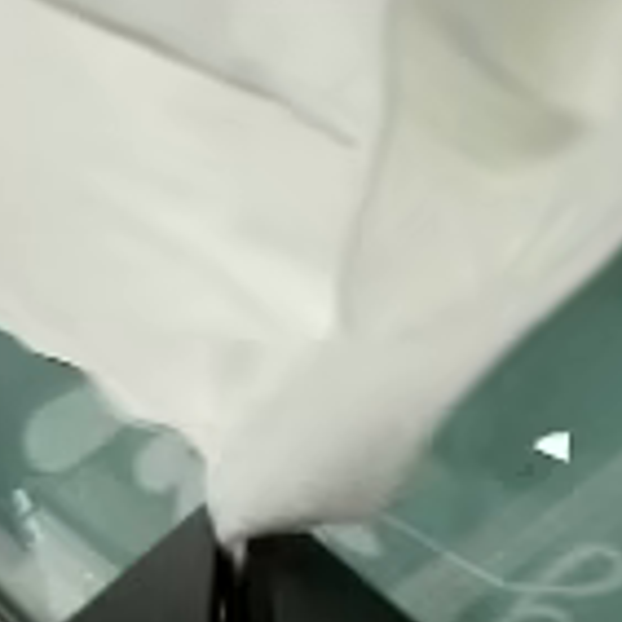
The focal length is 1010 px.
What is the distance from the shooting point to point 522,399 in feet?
0.64

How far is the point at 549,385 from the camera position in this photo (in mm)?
190

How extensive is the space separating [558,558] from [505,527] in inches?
0.49

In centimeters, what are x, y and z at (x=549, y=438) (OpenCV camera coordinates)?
(4.5, 2.4, 19.5)

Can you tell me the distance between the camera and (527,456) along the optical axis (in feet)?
0.66

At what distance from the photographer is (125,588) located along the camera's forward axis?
14.5 cm

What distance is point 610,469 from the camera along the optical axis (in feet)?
0.61

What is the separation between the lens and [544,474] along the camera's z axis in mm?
199

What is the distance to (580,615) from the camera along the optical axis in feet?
0.68

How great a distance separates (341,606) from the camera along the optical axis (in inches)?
5.56

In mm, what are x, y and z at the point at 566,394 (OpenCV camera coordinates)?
(46, 15, 188)

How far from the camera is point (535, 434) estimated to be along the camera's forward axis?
0.646 ft

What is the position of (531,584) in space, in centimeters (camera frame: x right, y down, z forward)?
(4.6, 5.7, 21.4)
